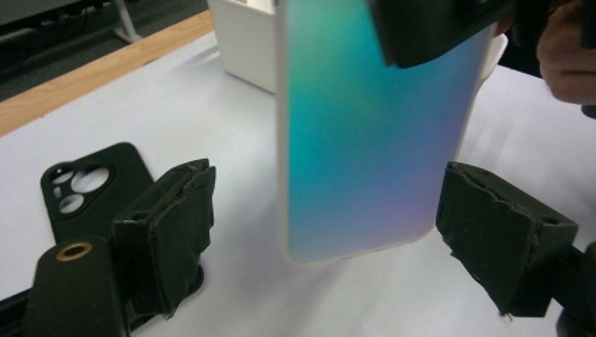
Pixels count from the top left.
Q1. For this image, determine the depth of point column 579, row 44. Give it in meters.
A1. around 0.132m

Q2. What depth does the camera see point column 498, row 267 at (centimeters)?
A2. around 7.4cm

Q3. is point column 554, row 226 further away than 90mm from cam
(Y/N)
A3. N

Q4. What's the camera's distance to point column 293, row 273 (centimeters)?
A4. around 21.6cm

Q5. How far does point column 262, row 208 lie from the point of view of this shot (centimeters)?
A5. around 24.9cm

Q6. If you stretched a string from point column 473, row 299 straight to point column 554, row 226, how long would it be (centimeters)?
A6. around 17.7cm

